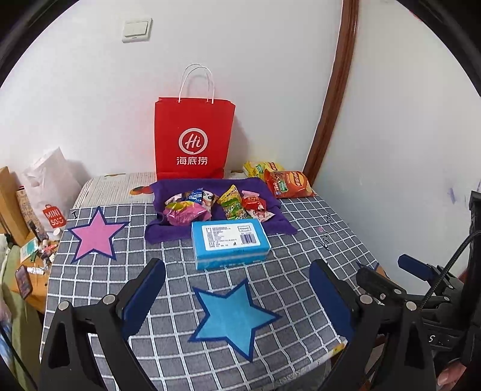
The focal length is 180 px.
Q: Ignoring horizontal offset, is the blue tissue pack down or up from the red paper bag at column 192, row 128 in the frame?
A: down
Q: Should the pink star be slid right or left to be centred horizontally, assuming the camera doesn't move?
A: right
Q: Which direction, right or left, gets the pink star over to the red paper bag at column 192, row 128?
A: right
